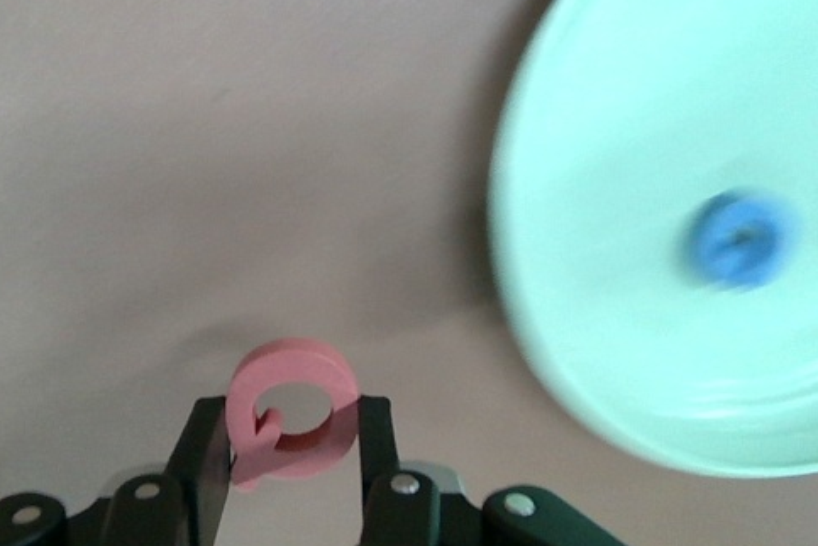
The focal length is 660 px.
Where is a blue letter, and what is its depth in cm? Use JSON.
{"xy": [737, 241], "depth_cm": 21.0}
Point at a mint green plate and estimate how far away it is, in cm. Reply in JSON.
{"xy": [635, 173], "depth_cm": 20.8}
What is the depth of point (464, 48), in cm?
19.9
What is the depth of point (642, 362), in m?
0.220
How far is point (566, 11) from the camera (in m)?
0.172
